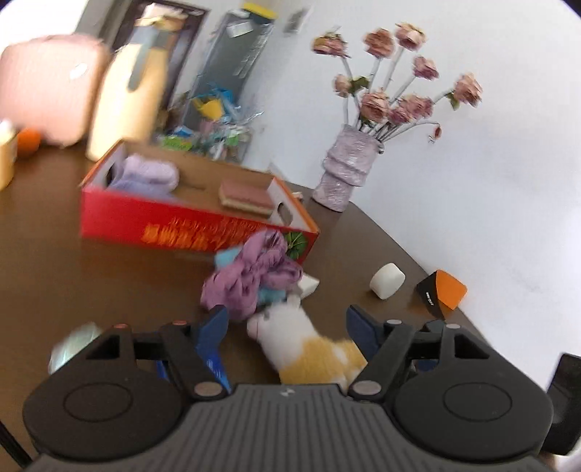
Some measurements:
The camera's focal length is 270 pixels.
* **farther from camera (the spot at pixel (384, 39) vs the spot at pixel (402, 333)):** The spot at pixel (384, 39)
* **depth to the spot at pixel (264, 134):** 1.901 m
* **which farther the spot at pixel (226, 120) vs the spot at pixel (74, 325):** The spot at pixel (226, 120)
